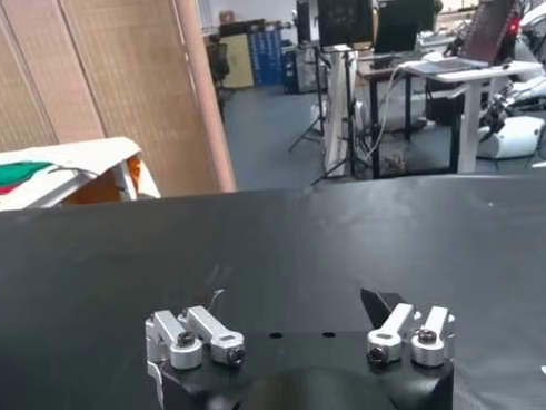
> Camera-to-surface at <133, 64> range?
1.8 m
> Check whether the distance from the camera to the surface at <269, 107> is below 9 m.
yes
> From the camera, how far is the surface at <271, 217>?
0.6 m
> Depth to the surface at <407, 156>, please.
2.9 m
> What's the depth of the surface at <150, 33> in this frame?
1.8 m
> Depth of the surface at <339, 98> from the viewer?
2.4 m
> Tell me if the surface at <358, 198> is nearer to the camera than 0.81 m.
yes
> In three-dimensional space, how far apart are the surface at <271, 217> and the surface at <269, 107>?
5.0 m
